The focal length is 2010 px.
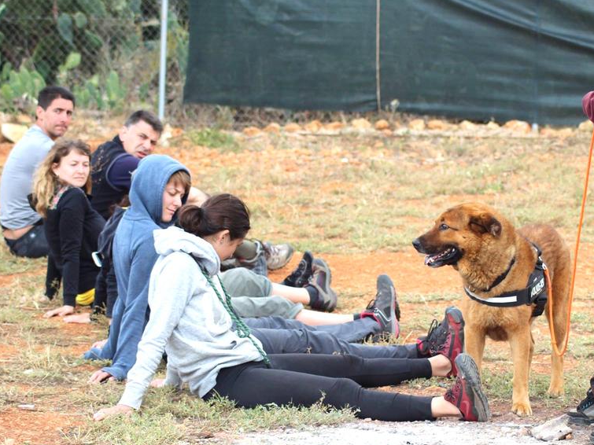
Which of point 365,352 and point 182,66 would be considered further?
point 182,66

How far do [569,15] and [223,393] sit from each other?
18107 mm

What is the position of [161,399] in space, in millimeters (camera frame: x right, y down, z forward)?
(-680, 888, 10122)

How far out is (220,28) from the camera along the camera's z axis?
27.6 m

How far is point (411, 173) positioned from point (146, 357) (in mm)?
15225

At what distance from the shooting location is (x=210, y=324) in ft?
32.3

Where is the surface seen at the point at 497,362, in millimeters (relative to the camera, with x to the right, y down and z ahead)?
(1205, 839, 12062)

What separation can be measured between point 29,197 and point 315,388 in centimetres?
619

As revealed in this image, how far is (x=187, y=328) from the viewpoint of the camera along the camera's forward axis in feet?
32.2

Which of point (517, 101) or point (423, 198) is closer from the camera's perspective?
point (423, 198)

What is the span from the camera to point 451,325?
11.0 m

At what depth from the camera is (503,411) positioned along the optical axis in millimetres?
10127

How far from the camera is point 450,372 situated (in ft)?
36.6

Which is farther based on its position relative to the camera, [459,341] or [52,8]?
[52,8]

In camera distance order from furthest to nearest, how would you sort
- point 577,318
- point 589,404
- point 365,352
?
1. point 577,318
2. point 365,352
3. point 589,404

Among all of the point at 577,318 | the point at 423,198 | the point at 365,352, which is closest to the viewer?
the point at 365,352

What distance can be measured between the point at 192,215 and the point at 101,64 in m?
21.3

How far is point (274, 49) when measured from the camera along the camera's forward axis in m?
27.8

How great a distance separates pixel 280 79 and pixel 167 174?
16.9m

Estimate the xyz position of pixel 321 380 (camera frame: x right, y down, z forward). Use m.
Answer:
(0.12, 0.78, 9.90)

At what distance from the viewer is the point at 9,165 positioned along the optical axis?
54.9 ft

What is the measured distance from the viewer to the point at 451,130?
92.1 feet

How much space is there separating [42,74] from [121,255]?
68.3 ft
